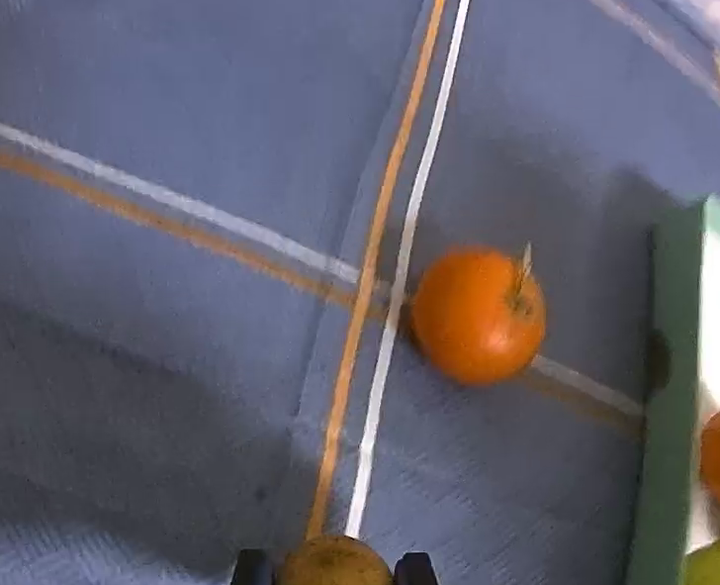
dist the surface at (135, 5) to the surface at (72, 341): 0.109 meters
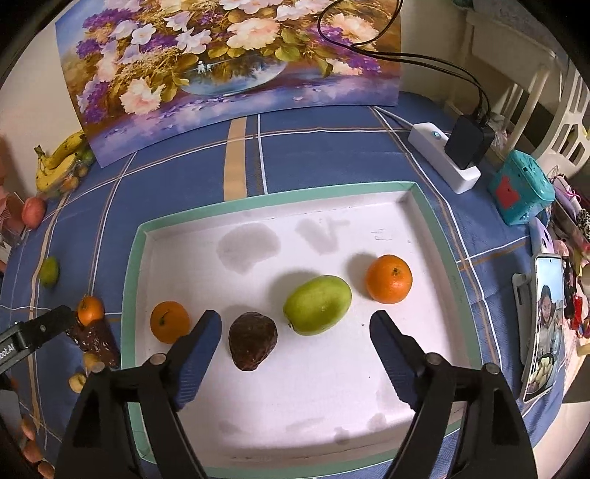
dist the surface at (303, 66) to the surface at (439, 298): 0.358 meters
